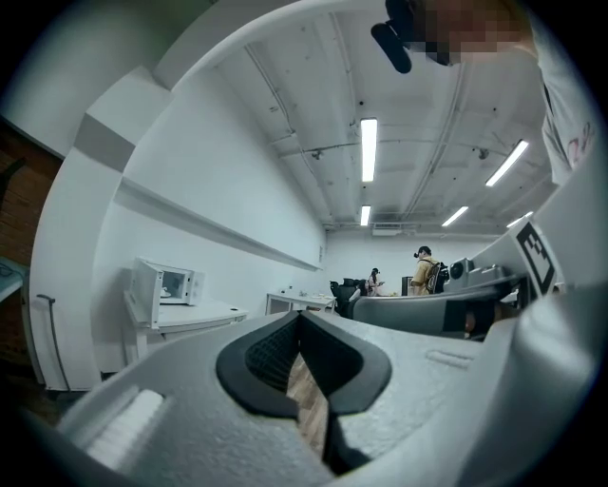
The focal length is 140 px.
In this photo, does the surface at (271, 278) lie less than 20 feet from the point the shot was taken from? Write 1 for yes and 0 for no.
1
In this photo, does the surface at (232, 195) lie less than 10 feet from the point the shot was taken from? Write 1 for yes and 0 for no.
1
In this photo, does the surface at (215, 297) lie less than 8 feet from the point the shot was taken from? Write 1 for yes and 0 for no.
1
